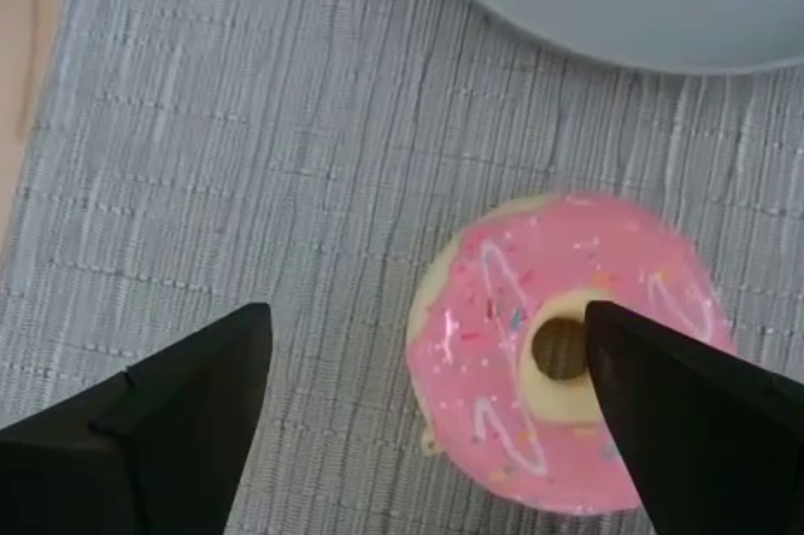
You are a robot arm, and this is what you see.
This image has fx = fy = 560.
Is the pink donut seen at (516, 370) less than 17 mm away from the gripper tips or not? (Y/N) N.
